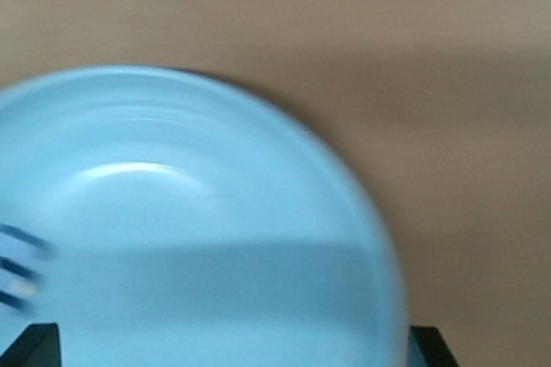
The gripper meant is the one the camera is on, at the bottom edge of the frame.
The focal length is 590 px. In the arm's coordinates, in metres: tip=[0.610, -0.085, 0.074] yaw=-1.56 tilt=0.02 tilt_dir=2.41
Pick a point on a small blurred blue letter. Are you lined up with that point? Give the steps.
Small blurred blue letter: at (8, 267)
Spot straight below the gripper: (247, 273)
Error right in the picture: about -0.095 m
Error up in the picture: about 0.005 m
Picture right, in the arm's axes = (cos(yaw), sin(yaw)) = (cos(-1.56), sin(-1.56)) = (0.011, -1.000)
Picture up, in the arm's axes = (-sin(yaw), cos(yaw)) = (1.000, 0.011)
Move = error right * picture right + error up * picture up = -0.095 * (0.011, -1.000) + 0.005 * (1.000, 0.011) = (0.004, 0.095) m
Goal = tip + move = (0.610, -0.085) + (0.004, 0.095) = (0.614, 0.010) m
Distance to move = sqrt(0.004^2 + 0.095^2) = 0.095 m
Lined up (within 0.02 m)? 0.095 >= 0.02, so no
